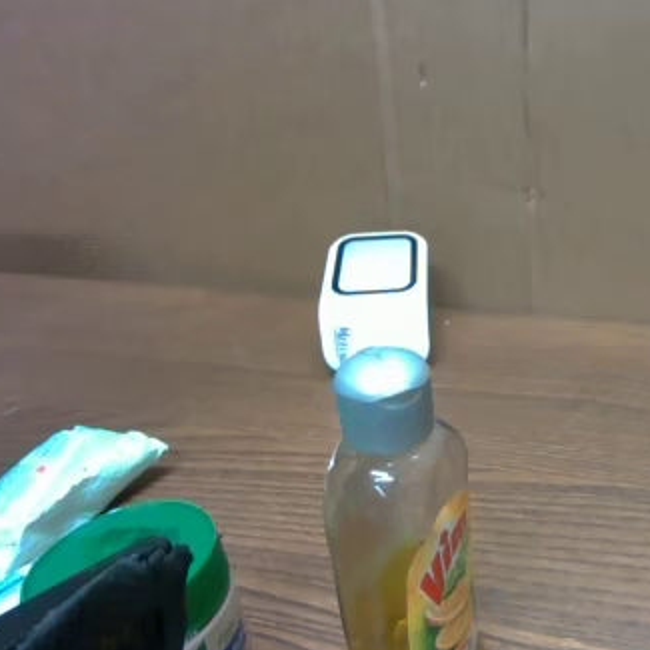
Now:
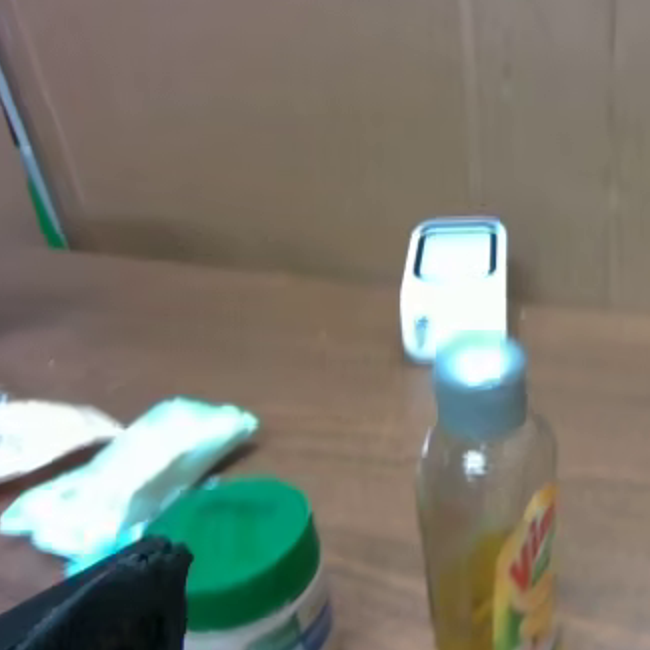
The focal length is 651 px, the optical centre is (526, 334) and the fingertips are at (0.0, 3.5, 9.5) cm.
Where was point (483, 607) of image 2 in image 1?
[398, 621]
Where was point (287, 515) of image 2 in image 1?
[191, 539]
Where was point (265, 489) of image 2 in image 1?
[167, 514]
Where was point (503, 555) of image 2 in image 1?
[413, 568]
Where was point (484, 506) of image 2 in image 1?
[393, 520]
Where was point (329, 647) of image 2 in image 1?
out of view
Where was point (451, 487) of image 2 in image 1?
[358, 503]
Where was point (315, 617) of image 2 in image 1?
[225, 644]
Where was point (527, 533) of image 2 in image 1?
[438, 544]
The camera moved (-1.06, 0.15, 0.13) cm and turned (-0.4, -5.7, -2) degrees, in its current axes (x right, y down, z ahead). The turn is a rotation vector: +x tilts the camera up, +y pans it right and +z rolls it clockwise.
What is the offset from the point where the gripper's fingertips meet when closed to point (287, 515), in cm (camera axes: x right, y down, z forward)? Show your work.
Same point in image 1: (191, 539)
Lens distortion: small
With the camera's turn undone = (191, 539) rotated by (0.4, 5.7, 2) degrees = (263, 515)
Disparity in x = 263 - 287 = -24 px
Pixels from centre = 263 - 526 = -263 px
Depth = (focal length * move right - pixels from centre * move ahead) / disparity = (651 * (-1.06) - (-263) * 0.13) / (-24) = (-690.06 - (-34.19)) / (-24) = -655.87 / (-24) = 27.3 cm
Right of the camera = (x - centre x) * depth / focal length = (287 - 526) * 27.3 / 651 = -10.0 cm
Down from the camera = (y - centre y) * depth / focal length = (515 - 334) * 27.3 / 651 = 7.6 cm
From the fingertips = (right, down, depth) - fingertips = (-10.0, 7.6, 27.3) - (0.0, 3.5, 9.5) = (-10.0, 4.1, 17.8) cm
Is that point where the fingertips would close? no
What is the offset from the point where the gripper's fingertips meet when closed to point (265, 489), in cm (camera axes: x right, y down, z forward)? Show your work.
Same point in image 1: (167, 514)
Lens distortion: small
With the camera's turn undone = (167, 514) rotated by (0.4, 5.7, 2) degrees = (242, 490)
Disparity in x = 242 - 265 = -23 px
Pixels from centre = 242 - 526 = -284 px
Depth = (focal length * move right - pixels from centre * move ahead) / disparity = (651 * (-1.06) - (-284) * 0.13) / (-23) = (-690.06 - (-36.92)) / (-23) = -653.14 / (-23) = 28.4 cm
Right of the camera = (x - centre x) * depth / focal length = (265 - 526) * 28.4 / 651 = -11.4 cm
Down from the camera = (y - centre y) * depth / focal length = (489 - 334) * 28.4 / 651 = 6.8 cm
From the fingertips = (right, down, depth) - fingertips = (-11.4, 6.8, 28.4) - (0.0, 3.5, 9.5) = (-11.4, 3.3, 18.9) cm
Is that point where the fingertips would close? no
